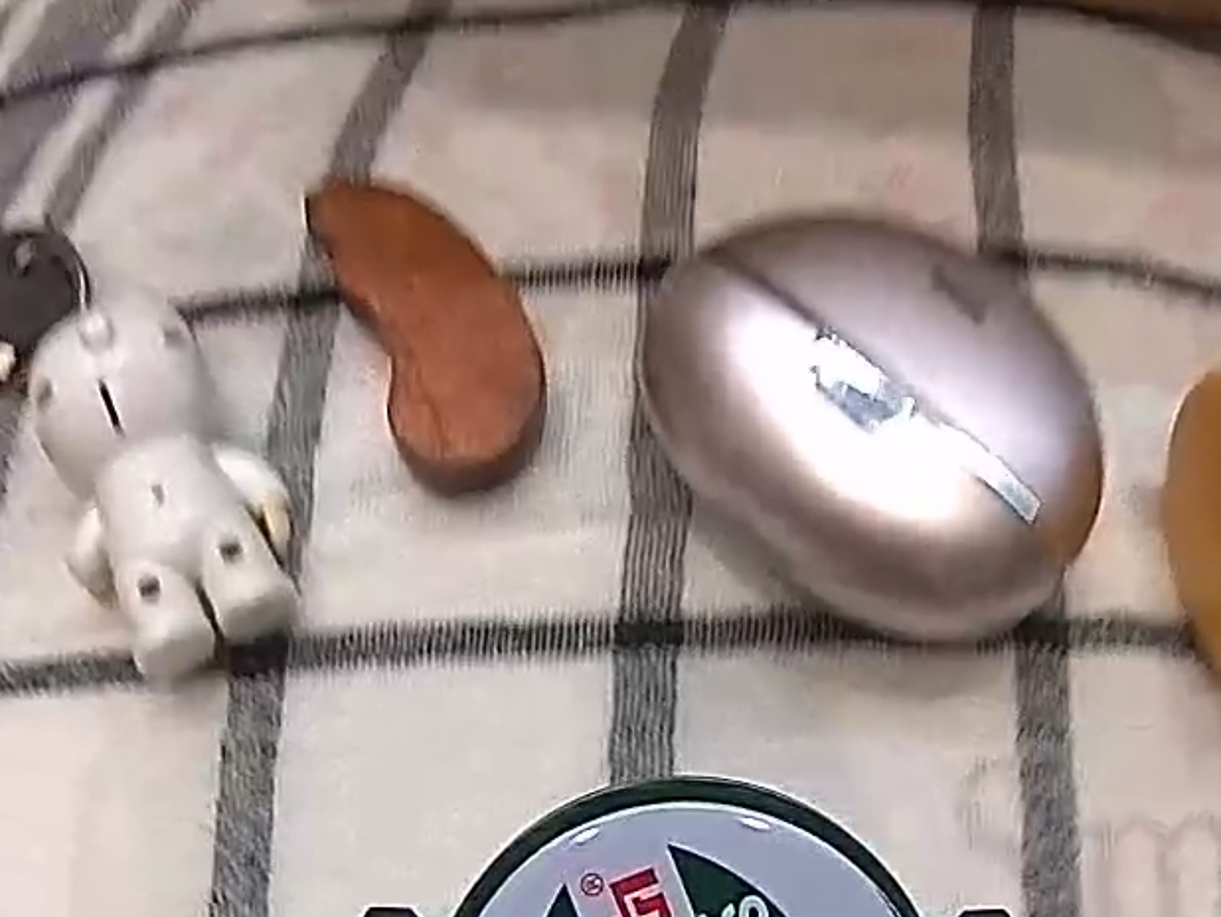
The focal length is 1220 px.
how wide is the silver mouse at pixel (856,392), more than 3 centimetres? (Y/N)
Y
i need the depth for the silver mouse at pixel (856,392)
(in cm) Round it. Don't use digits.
fourteen centimetres
